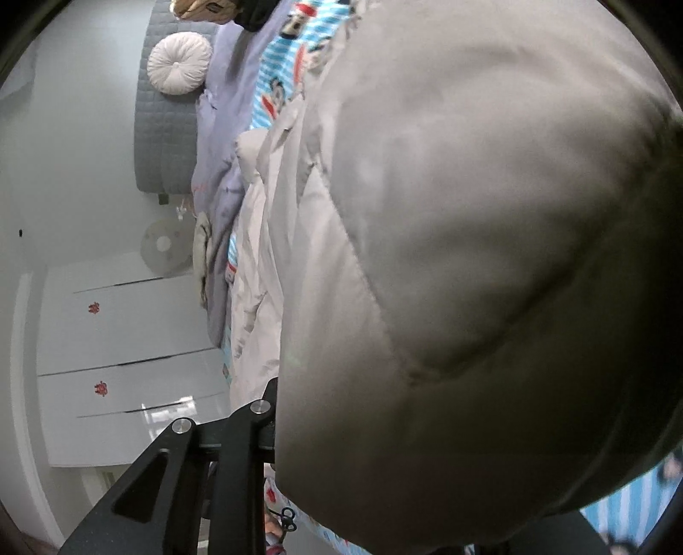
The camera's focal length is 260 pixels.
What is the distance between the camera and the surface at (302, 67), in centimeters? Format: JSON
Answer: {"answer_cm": 21.9}
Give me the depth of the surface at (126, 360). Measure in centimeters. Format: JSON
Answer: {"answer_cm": 149.8}
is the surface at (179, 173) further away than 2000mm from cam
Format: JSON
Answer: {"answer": false}
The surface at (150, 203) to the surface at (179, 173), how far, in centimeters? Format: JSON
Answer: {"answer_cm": 45.3}
